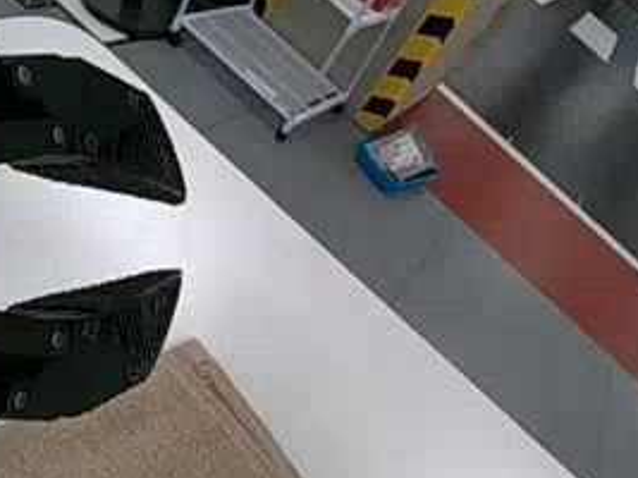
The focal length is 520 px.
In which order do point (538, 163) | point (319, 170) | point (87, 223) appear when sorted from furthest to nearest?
point (538, 163), point (319, 170), point (87, 223)

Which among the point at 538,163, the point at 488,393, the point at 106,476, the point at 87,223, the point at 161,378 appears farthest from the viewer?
the point at 538,163

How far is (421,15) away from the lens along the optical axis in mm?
1779

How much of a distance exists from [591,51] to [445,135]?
402.4 cm

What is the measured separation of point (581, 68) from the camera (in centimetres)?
471.5

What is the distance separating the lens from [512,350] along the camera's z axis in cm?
171.3

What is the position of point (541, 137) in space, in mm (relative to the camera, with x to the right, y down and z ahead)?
(1365, -624, 3070)

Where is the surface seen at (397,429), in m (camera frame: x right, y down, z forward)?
(0.051, 0.121, 0.327)

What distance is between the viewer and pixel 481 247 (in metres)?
2.01

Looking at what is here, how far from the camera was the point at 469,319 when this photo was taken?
1706mm

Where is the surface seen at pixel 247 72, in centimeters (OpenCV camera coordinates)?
(-24.6, -58.0, 182.6)

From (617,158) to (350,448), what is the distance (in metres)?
3.96

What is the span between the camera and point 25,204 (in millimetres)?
305

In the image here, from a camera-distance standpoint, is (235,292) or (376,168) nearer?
(235,292)

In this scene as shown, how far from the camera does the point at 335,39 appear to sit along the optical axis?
1980mm

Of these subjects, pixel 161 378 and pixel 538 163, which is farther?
pixel 538 163

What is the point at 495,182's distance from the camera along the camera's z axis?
2413mm

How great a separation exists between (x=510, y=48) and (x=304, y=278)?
4.13 m

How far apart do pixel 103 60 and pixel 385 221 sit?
1.48 m

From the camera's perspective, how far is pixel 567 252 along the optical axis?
232.8 cm

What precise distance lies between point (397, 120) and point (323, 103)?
52.6cm

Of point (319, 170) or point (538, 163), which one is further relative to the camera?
point (538, 163)

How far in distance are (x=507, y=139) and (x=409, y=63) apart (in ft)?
3.80
